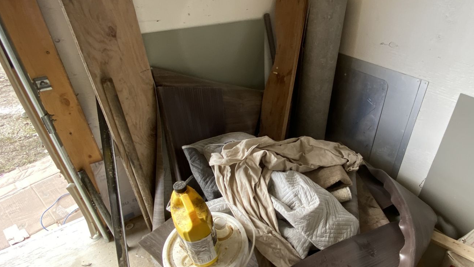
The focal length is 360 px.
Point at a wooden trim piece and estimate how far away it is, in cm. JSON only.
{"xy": [129, 150], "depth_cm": 155.4}
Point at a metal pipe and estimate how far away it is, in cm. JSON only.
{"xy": [114, 197], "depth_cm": 158.2}
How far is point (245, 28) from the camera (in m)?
1.748
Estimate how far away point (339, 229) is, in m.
1.367
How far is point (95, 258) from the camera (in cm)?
171.8
